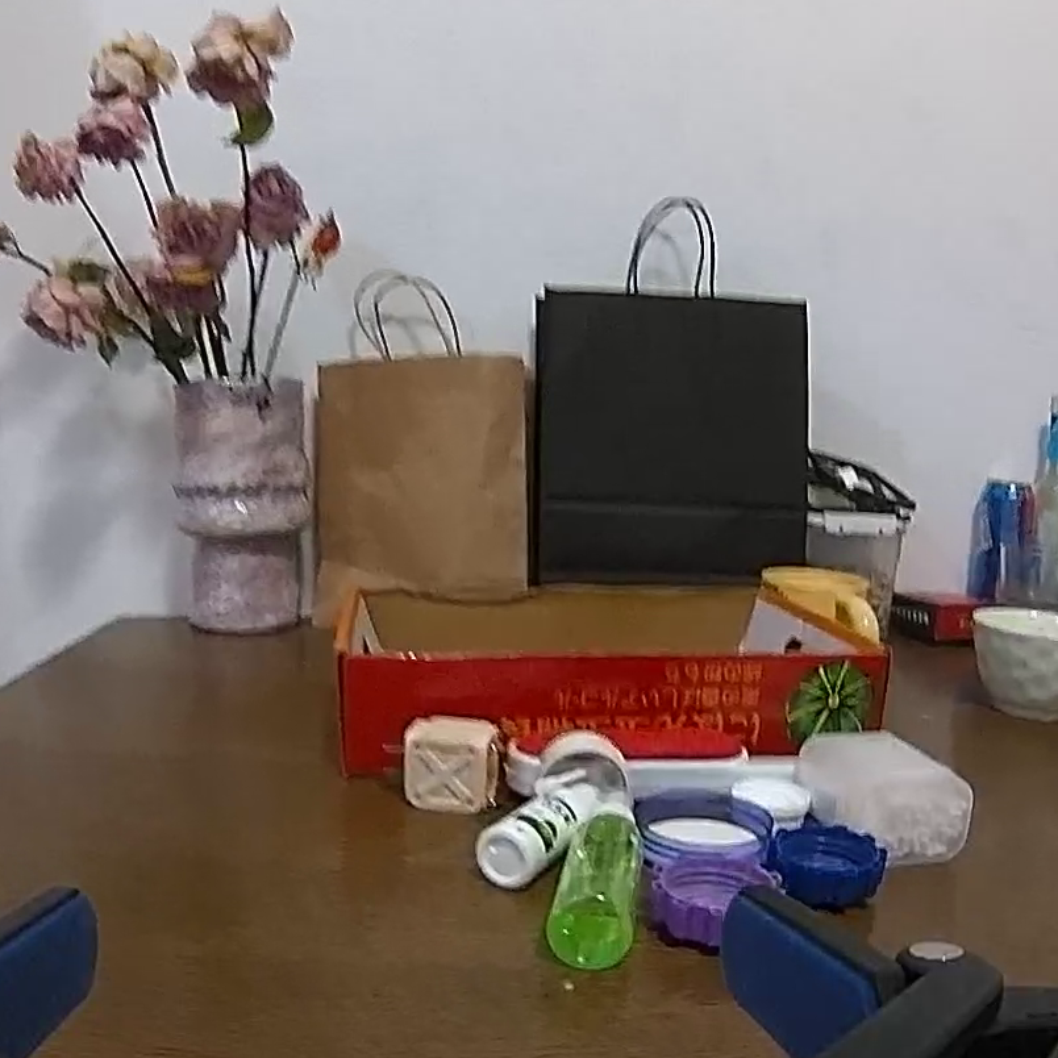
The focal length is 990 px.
I'm curious, is the beige cube at (450, 758) wider than 3 centimetres? (yes/no) yes
The beige cube at (450, 758): which way does the flower vase have to move to get there, right or left? right
For moving the brown paper bag at (420, 442) to the red cardboard box at (545, 662), state the direction in the image: up or down. down
To bring the flower vase to the brown paper bag at (420, 442), is the motion to the right or to the left in the image? right
